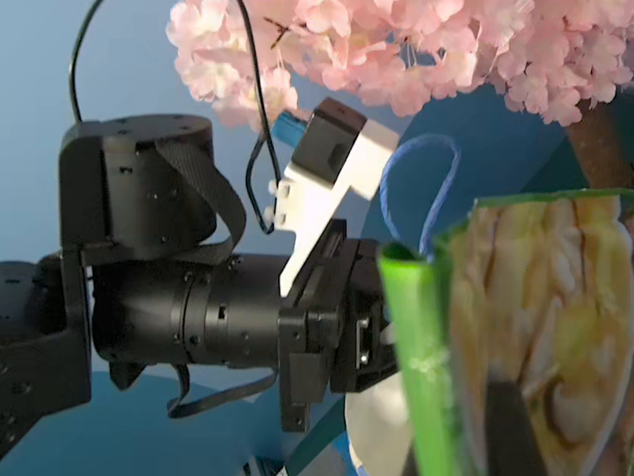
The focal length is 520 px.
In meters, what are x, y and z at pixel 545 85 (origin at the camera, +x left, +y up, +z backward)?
(-0.187, 0.115, -0.384)

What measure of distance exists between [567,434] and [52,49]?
2.155 ft

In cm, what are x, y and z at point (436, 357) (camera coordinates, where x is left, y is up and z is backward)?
(-1.4, -1.3, -6.2)

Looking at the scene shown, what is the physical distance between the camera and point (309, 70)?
354 mm

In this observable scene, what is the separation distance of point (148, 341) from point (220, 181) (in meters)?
0.094

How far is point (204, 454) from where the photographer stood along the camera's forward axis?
837 millimetres

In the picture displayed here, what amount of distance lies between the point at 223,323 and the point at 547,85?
0.291 metres

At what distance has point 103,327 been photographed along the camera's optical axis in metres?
0.352

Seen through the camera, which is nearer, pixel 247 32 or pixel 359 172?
pixel 359 172

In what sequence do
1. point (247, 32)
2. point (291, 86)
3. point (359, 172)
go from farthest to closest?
point (291, 86) > point (247, 32) > point (359, 172)

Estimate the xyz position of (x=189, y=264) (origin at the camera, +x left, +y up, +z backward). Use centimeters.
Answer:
(7.0, -1.1, -34.0)

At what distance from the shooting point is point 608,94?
1.257ft

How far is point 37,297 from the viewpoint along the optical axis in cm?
34.4

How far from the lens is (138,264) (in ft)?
1.122

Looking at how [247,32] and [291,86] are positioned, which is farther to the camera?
[291,86]

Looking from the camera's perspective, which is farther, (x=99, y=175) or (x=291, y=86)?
(x=291, y=86)

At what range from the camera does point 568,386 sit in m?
0.086

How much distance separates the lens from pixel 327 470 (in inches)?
28.13

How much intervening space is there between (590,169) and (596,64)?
17.2 cm

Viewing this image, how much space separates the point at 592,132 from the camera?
47.5 cm

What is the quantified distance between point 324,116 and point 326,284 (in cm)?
8.7

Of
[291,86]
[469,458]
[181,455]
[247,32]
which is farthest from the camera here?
[181,455]

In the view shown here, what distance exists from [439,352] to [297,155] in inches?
9.47
